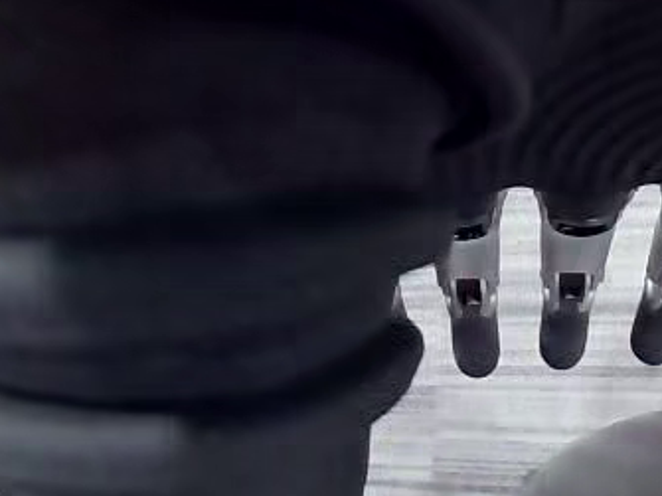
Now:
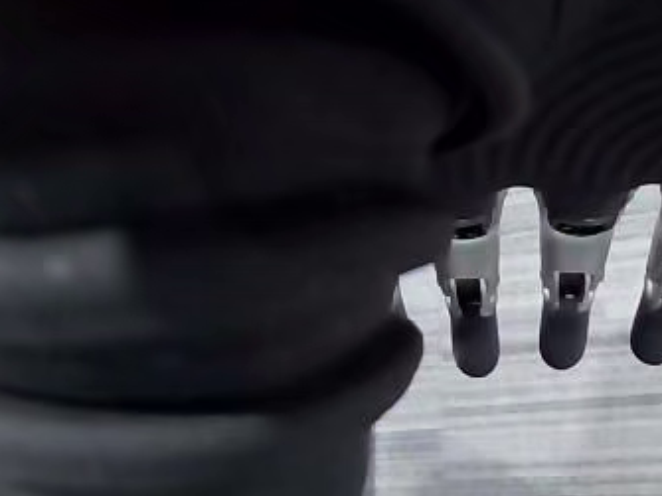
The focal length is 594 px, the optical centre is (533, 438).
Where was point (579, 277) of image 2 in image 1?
on the gripper
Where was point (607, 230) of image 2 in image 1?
on the gripper
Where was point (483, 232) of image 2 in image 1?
on the gripper
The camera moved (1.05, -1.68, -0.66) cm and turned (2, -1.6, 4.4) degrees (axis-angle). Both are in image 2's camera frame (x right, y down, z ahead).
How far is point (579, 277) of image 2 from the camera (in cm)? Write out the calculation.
Same point in image 1: it moves with the camera, so can't triangulate
Estimated depth ≈ 14.7 cm
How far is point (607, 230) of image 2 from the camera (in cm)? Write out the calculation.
Same point in image 1: it moves with the camera, so can't triangulate
Estimated depth ≈ 13.2 cm
